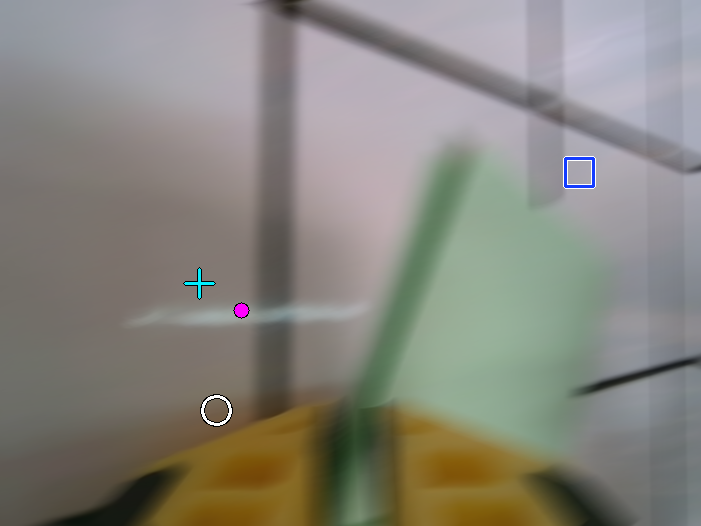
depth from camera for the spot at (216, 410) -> 8.3 cm
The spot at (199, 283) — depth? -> 8.2 cm
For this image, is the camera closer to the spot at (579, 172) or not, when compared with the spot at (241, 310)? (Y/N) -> N
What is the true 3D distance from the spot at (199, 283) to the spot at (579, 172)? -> 14.3 cm
